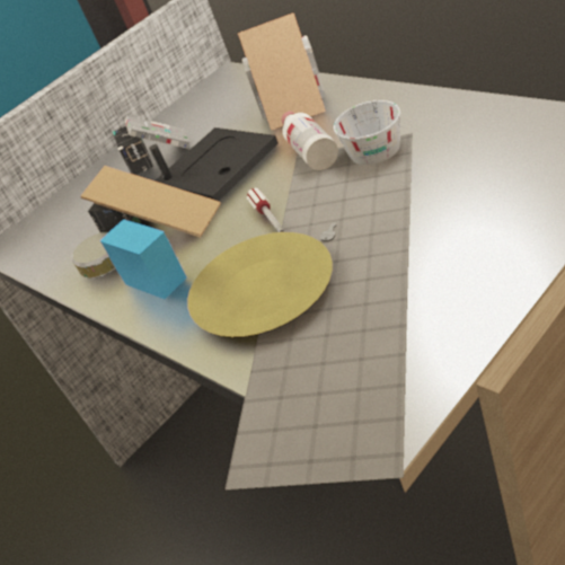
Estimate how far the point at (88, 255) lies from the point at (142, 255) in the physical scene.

18.8 centimetres

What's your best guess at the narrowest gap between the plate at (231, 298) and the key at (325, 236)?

2.0 centimetres

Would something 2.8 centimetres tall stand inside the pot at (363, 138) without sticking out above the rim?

yes

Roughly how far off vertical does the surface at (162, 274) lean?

0 degrees

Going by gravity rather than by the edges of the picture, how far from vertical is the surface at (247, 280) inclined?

90 degrees

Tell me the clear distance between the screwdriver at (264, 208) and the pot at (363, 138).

15.5 centimetres

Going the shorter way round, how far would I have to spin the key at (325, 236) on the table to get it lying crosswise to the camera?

67 degrees

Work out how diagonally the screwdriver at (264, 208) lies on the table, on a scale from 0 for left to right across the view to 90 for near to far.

68 degrees

